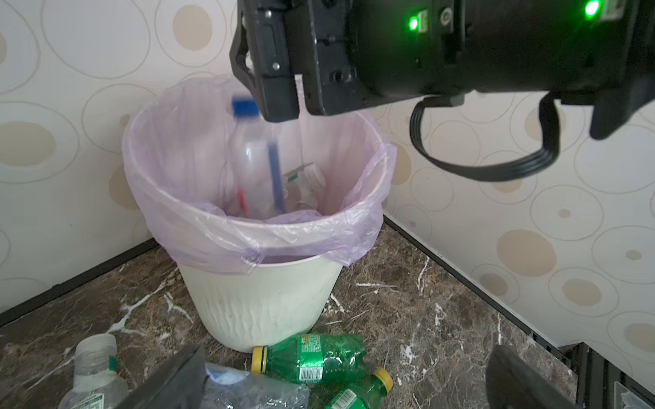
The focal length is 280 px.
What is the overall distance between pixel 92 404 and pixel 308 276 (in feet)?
0.88

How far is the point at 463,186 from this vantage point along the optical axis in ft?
1.93

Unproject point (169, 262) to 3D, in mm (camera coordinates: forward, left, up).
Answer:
(523, 276, -95)

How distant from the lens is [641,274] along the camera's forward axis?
1.433 ft

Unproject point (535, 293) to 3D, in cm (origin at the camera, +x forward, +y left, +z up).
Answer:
(57.2, -44.0, -17.5)

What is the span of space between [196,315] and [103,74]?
13.49 inches

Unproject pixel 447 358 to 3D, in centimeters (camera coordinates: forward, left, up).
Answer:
(48.1, -20.8, -24.9)

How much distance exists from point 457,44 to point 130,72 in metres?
0.45

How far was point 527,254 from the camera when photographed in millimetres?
552

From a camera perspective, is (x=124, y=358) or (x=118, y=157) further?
(x=118, y=157)

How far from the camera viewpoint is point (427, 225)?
2.275 ft

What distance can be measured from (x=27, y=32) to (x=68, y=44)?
32mm

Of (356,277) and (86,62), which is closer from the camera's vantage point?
(86,62)

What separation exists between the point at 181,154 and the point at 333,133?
0.20 meters

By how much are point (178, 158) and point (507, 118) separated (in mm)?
528

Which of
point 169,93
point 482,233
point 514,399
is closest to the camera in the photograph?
point 514,399

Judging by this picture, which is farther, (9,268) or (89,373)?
(9,268)

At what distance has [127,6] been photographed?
358 mm

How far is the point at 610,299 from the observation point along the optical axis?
483 millimetres

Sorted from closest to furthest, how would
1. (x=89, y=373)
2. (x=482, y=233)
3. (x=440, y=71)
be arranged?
(x=440, y=71) < (x=89, y=373) < (x=482, y=233)

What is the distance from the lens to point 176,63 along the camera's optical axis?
0.43 meters

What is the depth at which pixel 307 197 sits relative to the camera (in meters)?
0.51

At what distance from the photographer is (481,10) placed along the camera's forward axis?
91 millimetres
